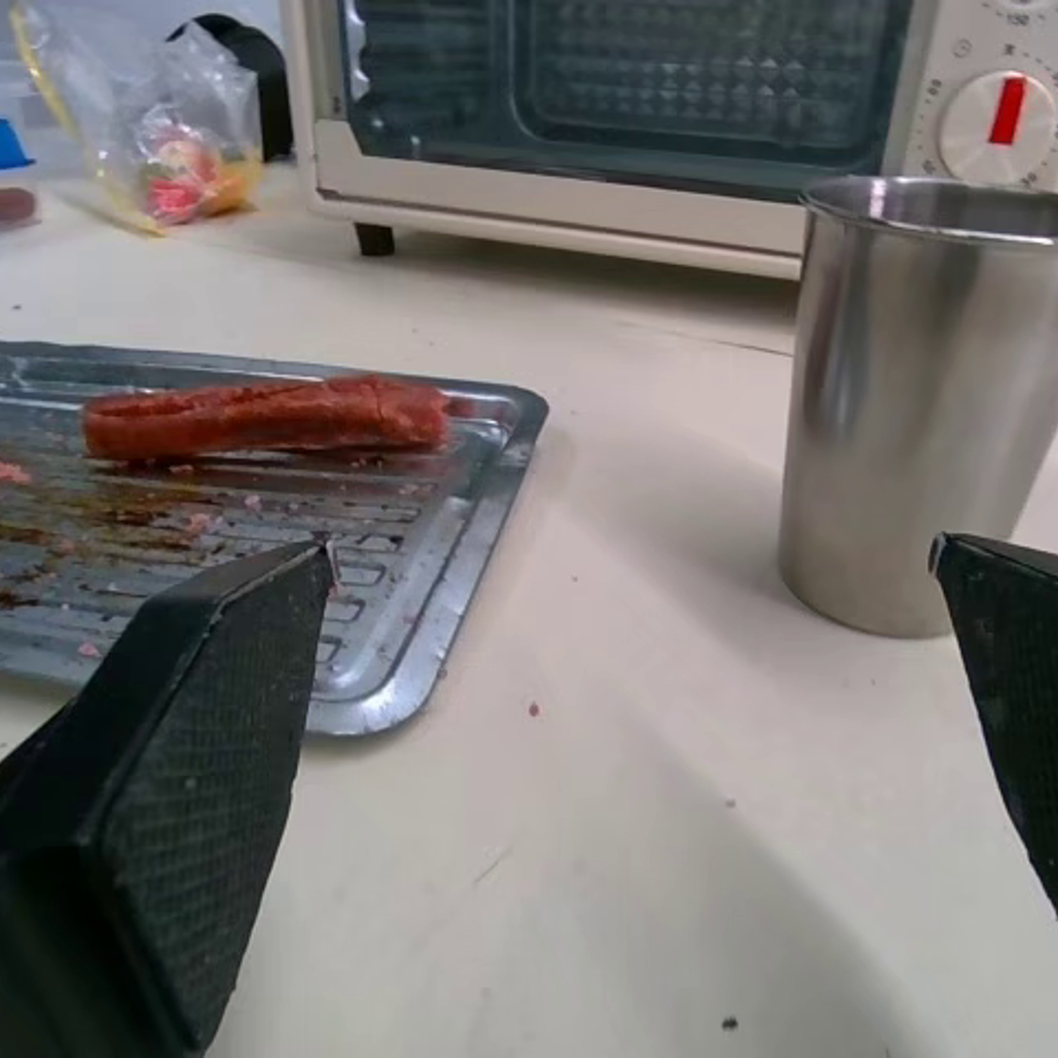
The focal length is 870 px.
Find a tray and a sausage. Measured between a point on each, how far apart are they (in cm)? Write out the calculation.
Tray: pixel (25, 578), depth: about 19.0 cm
Sausage: pixel (364, 408), depth: about 24.3 cm
Offset across the image: about 7.6 cm
Depth offset = 24.3 - 19.0 = 5.3 cm
Distance = sqrt(offset across the image^2 + depth offset^2) = sqrt(7.6^2 + 5.3^2) = 9.3 cm
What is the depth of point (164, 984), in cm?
6.2
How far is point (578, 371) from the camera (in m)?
0.35
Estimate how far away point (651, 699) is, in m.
0.18
